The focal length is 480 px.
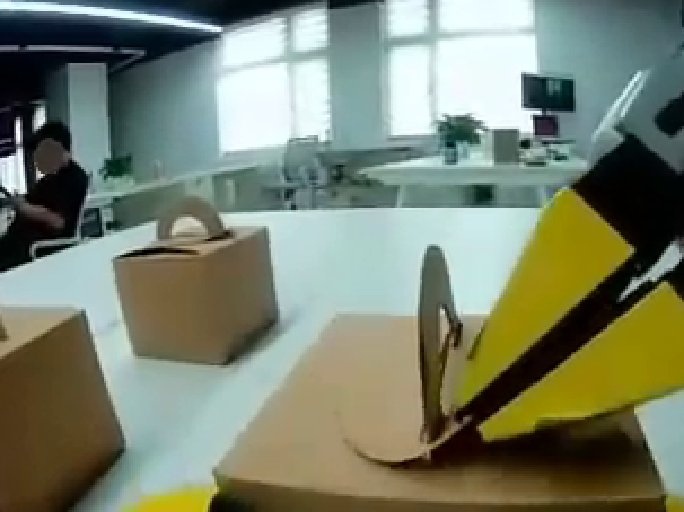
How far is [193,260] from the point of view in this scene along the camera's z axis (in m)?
0.318

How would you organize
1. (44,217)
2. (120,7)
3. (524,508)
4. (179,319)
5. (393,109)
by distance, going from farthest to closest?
(393,109), (120,7), (44,217), (179,319), (524,508)

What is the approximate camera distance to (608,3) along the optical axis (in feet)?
12.049

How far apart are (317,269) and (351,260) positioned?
46 millimetres

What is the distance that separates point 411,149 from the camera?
4711 mm

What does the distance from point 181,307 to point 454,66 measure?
474.0 cm

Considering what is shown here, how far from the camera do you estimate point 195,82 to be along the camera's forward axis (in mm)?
5545

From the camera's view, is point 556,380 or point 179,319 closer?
point 556,380

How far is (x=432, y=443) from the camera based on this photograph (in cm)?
9.4

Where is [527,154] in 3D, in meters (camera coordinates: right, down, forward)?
(1.104, -0.630, 2.698)

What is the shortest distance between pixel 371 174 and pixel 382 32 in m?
2.971

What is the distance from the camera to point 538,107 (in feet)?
13.556

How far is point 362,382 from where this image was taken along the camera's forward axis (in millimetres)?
122

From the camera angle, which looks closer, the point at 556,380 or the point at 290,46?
the point at 556,380

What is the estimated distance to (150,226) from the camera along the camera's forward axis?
1.115 m

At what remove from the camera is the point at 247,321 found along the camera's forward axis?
36.3cm

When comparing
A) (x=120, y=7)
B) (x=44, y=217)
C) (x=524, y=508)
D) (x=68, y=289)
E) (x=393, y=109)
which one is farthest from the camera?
(x=393, y=109)

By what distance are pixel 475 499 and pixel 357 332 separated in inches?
3.05

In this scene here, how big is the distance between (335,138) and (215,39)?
2.107 meters

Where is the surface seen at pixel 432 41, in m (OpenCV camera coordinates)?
(0.851, -2.212, 4.496)

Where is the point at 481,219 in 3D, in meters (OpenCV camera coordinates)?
(0.233, -0.062, 0.774)

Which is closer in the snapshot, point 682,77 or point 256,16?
point 682,77

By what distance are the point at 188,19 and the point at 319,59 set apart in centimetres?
159.9
